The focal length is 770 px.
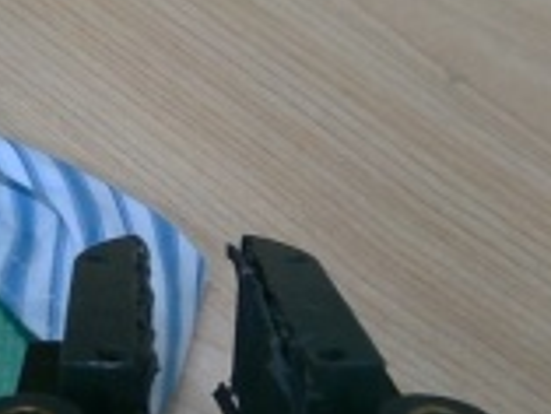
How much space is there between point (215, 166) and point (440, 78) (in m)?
0.057

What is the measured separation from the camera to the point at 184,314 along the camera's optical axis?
0.445 ft

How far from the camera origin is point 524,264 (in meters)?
0.167

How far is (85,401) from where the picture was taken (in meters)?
0.071

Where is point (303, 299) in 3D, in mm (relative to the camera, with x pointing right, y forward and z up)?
(3, 86, -10)

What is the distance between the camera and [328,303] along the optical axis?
86 mm

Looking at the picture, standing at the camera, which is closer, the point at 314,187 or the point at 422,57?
the point at 314,187

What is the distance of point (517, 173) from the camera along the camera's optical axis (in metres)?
0.177

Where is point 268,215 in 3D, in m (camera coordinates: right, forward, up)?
(-0.002, 0.166, -0.002)

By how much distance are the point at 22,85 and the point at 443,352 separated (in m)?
0.109

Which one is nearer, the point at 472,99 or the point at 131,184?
the point at 131,184

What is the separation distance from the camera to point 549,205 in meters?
0.174

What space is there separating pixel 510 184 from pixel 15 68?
0.375 feet

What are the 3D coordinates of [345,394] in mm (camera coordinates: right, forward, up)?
(6, 75, -18)

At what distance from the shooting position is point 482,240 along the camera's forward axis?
16.8 cm

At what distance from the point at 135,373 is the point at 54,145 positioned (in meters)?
0.107

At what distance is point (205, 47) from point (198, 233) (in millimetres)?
50

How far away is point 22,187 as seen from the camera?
0.141m

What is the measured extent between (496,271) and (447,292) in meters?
0.011

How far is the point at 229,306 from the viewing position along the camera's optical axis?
151 millimetres
